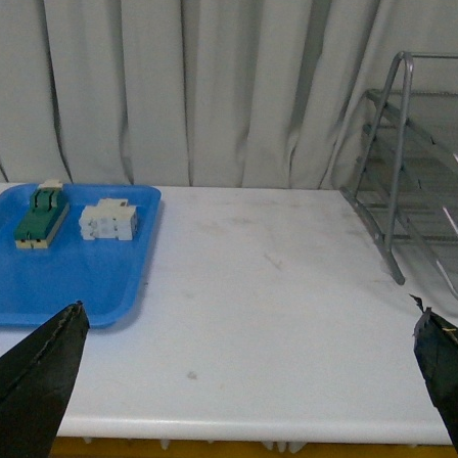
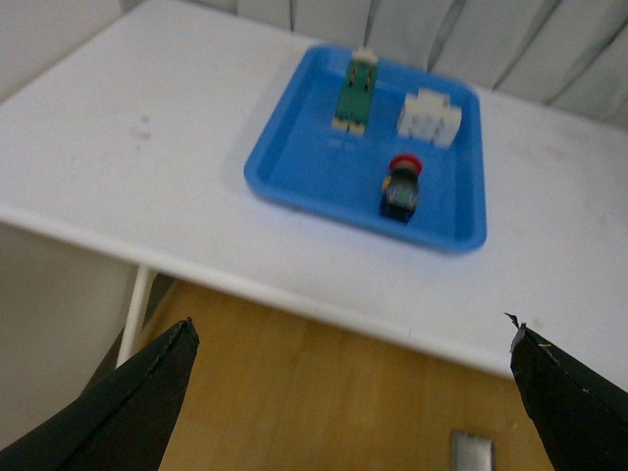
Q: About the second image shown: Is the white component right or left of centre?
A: right
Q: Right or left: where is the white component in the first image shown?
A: left
